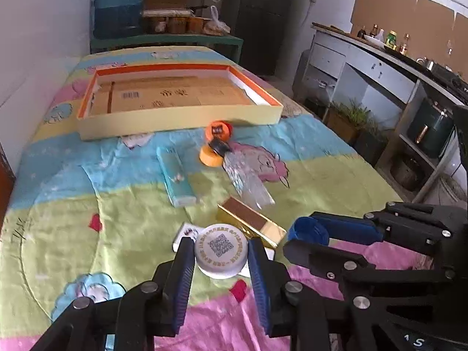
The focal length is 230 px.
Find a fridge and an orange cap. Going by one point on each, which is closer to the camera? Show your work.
Fridge: pixel (254, 5), depth ≈ 164.0 cm
Orange cap: pixel (209, 157), depth ≈ 24.9 cm
Depths: 24.9 < 164.0
Closer to the camera: orange cap
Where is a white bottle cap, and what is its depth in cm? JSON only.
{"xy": [221, 246], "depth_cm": 11.8}
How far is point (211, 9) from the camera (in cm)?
95.1
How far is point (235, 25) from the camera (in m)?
1.754
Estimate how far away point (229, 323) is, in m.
0.135
